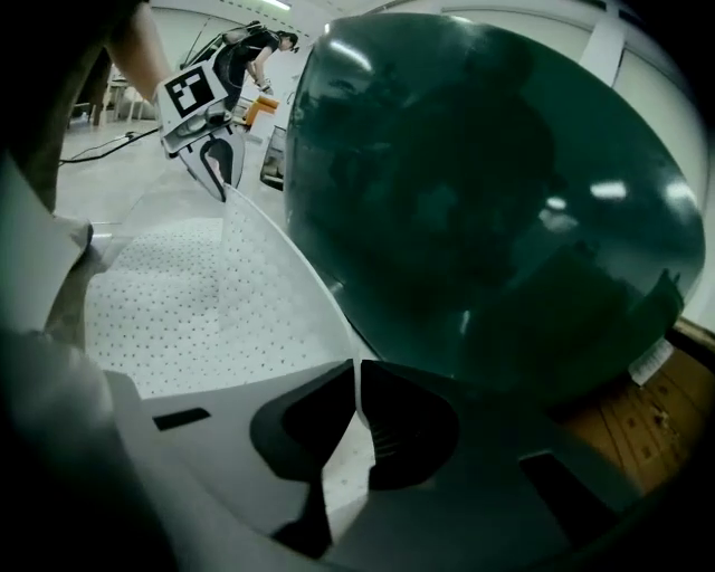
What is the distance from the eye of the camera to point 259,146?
1.480 meters

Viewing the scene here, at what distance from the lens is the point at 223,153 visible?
194 millimetres

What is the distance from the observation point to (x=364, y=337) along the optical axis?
1.113 feet

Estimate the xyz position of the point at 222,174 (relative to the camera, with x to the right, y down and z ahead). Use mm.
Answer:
(-228, -171, 208)

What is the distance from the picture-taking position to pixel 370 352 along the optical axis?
33.0 centimetres

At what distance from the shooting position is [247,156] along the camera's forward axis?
95.7 cm

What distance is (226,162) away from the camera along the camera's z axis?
0.204 meters

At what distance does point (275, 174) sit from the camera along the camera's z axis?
71.4 centimetres

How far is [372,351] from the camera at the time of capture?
33.1 cm

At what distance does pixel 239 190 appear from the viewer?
0.533 metres
